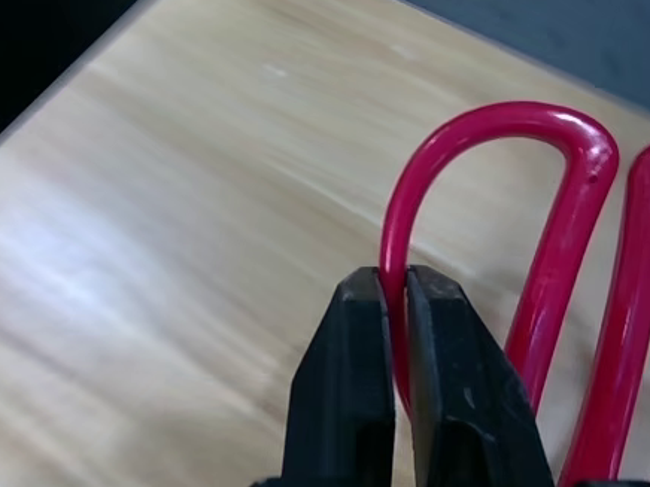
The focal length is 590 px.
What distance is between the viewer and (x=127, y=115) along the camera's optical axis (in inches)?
9.03

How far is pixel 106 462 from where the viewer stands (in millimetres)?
173

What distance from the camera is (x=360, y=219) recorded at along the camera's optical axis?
20.6cm

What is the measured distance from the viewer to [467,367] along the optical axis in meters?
0.089

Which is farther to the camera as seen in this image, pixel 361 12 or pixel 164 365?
pixel 361 12

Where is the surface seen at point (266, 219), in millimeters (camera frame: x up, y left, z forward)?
(8, 21, 207)

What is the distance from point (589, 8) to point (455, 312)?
0.155 meters

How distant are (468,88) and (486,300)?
0.089 metres

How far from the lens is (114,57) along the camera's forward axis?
0.242 metres

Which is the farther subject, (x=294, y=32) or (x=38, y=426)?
(x=294, y=32)

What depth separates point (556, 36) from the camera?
0.219 m

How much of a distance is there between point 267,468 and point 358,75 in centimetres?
15.1

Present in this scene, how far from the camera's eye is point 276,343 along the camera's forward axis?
0.615 feet

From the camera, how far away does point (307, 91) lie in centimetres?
23.2

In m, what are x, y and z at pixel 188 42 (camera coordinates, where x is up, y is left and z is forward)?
(0.083, 0.056, 0.245)

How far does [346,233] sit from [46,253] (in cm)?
10.3

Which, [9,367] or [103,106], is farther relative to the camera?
[103,106]
